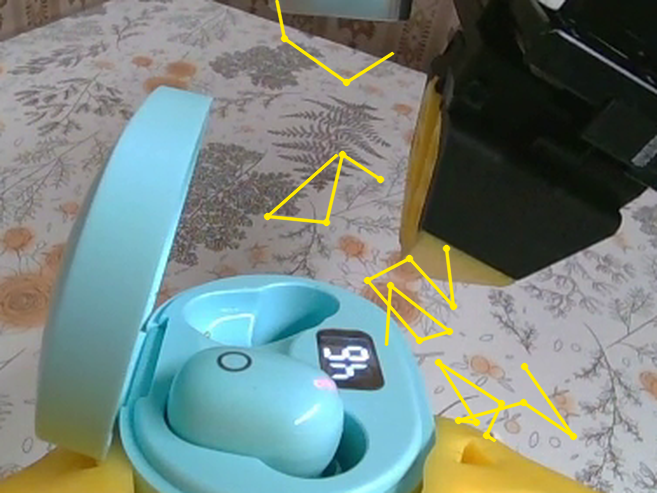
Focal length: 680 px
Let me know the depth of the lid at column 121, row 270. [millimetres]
roughly 69 mm

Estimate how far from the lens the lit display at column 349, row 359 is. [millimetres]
roughly 96 mm

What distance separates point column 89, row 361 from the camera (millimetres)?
roughly 70 mm

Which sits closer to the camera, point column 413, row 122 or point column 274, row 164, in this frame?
point column 274, row 164

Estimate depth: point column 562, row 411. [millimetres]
roughly 393 mm

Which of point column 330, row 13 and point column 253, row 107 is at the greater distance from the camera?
point column 253, row 107

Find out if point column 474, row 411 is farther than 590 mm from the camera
no

